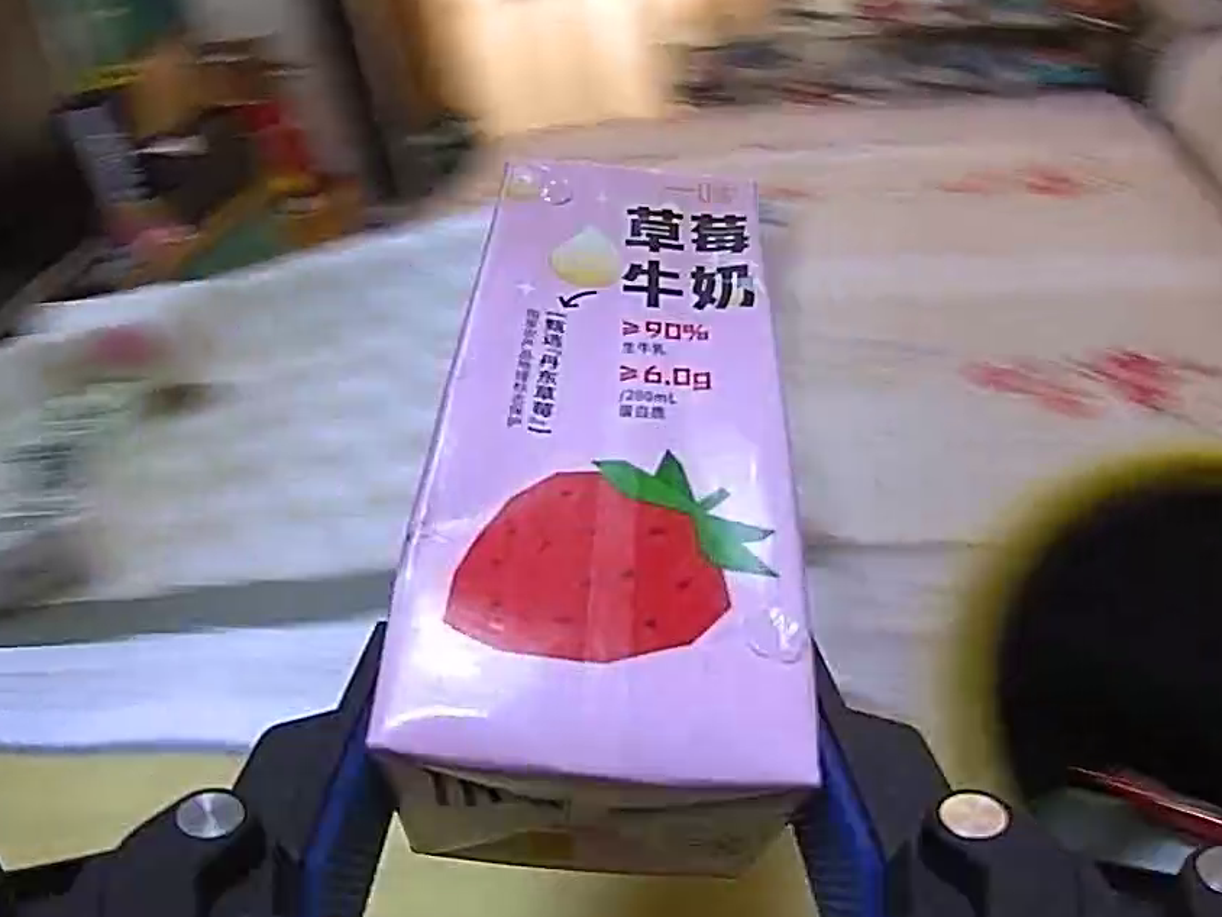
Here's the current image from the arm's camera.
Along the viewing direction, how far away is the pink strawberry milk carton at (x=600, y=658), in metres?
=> The range from the camera to the pink strawberry milk carton at (x=600, y=658) is 0.096 metres.
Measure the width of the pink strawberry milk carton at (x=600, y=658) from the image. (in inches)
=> From the image, the width of the pink strawberry milk carton at (x=600, y=658) is estimated at 1.9 inches.
